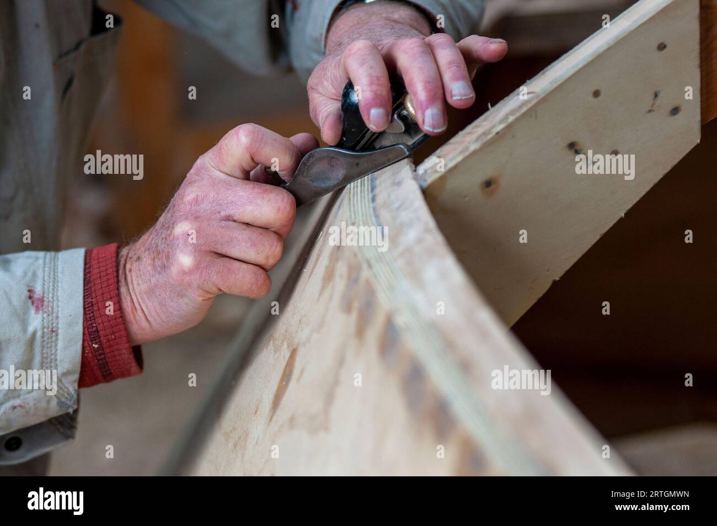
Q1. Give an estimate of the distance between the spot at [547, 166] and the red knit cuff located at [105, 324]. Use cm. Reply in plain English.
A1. Just about 26.8 centimetres.

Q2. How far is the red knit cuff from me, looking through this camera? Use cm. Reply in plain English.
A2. It's 57.5 centimetres away.

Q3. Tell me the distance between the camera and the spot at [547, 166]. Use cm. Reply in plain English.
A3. The camera is 48.2 centimetres from the spot at [547, 166].

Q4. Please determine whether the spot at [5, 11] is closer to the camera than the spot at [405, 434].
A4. No.

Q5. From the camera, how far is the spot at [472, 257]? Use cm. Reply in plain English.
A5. 48.4 centimetres.

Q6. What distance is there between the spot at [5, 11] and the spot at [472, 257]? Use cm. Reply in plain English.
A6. ~37.1 centimetres

